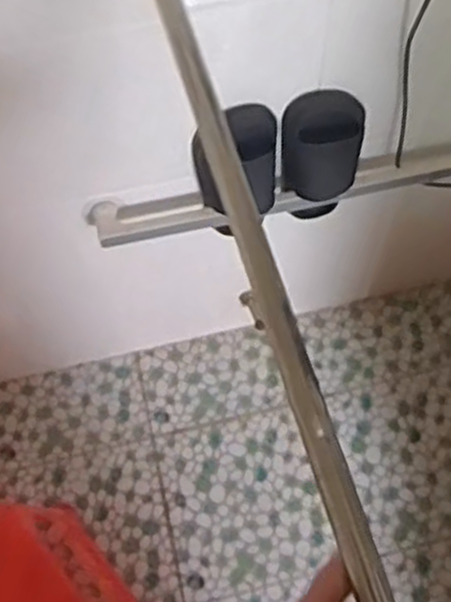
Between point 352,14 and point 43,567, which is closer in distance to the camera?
point 352,14

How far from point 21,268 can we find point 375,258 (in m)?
0.713

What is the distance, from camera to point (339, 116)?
98.9 cm

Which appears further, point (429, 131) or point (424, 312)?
point (424, 312)

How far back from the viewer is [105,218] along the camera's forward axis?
1083 millimetres

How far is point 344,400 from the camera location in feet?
5.067

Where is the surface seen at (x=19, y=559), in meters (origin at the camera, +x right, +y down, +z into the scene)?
(-0.262, 0.327, 1.009)

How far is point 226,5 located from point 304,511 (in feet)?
3.109

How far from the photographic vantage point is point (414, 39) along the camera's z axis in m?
0.905

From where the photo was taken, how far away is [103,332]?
62.13 inches

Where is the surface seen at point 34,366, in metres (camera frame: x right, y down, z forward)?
(-0.391, 0.132, 1.585)

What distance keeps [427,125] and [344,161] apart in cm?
14.8

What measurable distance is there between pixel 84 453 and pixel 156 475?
0.146m

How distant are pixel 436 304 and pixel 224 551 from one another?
664 millimetres

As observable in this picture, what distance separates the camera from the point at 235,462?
59.43 inches

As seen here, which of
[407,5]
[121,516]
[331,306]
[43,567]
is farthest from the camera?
[331,306]

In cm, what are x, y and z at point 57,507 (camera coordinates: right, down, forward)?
(-31.2, 38.1, 146.4)

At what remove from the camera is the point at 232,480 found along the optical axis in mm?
1496

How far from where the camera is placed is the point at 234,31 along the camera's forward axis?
2.974ft

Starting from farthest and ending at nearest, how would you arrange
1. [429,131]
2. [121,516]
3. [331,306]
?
[331,306], [121,516], [429,131]

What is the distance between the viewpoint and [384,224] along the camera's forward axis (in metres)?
1.497

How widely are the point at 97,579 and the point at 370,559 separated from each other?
1.100m

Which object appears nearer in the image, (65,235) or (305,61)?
(305,61)
